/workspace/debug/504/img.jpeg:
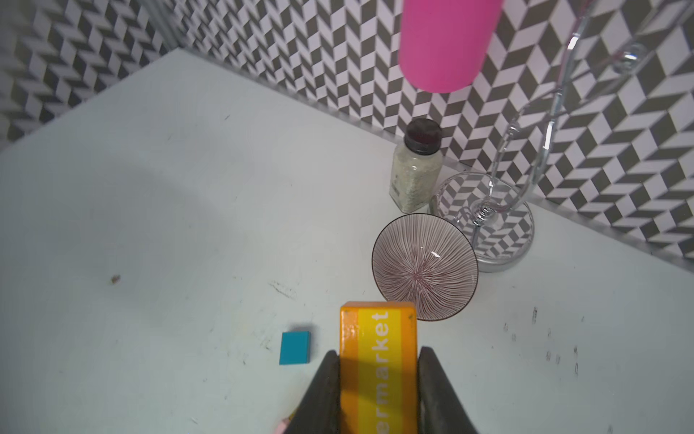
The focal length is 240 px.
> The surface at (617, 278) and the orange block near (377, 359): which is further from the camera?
surface at (617, 278)
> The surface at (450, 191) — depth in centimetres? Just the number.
35.0
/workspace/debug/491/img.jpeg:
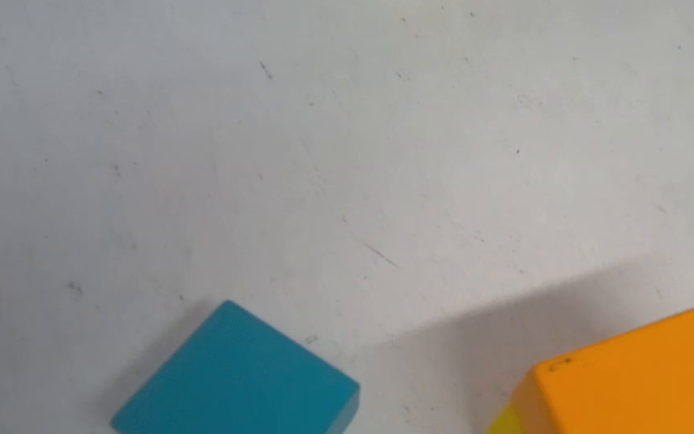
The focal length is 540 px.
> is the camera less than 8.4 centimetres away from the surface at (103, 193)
no
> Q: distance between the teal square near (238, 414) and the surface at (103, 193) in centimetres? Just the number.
6.4
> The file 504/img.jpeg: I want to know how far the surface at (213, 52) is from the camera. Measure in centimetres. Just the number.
49.2
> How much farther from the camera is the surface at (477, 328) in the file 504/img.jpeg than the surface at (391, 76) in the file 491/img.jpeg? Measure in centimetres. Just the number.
10.6
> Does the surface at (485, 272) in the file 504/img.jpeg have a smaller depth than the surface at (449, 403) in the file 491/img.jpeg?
no
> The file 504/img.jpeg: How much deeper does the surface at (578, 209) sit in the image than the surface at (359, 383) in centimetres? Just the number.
29.0
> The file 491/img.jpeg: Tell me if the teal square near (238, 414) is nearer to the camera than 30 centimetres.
yes
